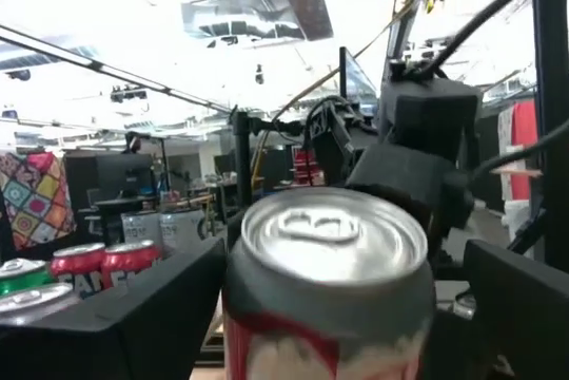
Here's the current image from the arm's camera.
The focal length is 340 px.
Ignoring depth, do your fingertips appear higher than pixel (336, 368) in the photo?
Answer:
Yes.
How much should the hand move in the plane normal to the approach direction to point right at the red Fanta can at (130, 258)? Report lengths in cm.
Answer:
The gripper should go 22.3 centimetres to the left and 14.7 centimetres down.
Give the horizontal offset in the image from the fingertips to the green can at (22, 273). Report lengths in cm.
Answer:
My estimate is 29.6 centimetres to the left.
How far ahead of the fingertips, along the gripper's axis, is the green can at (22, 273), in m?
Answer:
That'd be 0.185 metres.
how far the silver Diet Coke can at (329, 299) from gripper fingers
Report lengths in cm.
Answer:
2.9 centimetres away.
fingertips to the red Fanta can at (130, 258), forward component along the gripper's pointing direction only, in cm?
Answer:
I'd say 24.2 centimetres.
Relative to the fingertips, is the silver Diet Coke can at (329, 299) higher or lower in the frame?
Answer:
The silver Diet Coke can at (329, 299) is lower in the frame.
